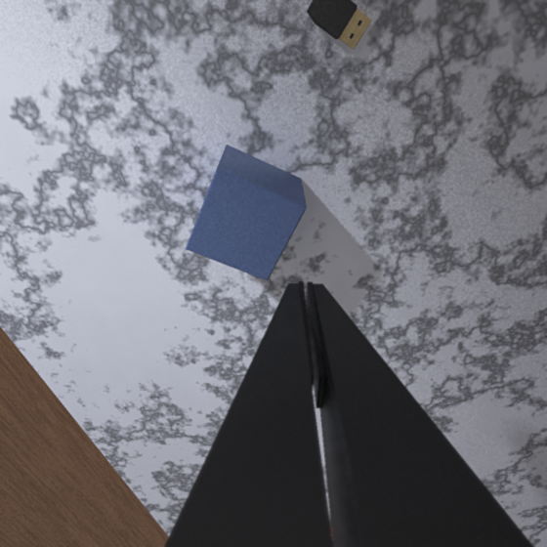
1. Quick one: the spot at pixel (50, 375) nearer the lens than the spot at pixel (361, 12)?
No.
2. Does the block @ (247, 214) lie beyond 400 millimeters of the camera?
No.
3. What depth would a depth sensor at the camera report for the spot at pixel (363, 238)?
Around 251 millimeters.
4. For this image, determine the depth of the plug @ (340, 20).
Around 185 millimeters.
5. Please report the distance between the lens and the spot at pixel (505, 442).
Around 355 millimeters.
6. Is the spot at pixel (503, 471) more distant from the camera than 180 millimeters?
Yes.
7. need distance the block @ (247, 214) to the spot at pixel (50, 375)
Around 227 millimeters.
8. Between the spot at pixel (503, 471) and the plug @ (340, 20), what's the distance?
Around 404 millimeters.
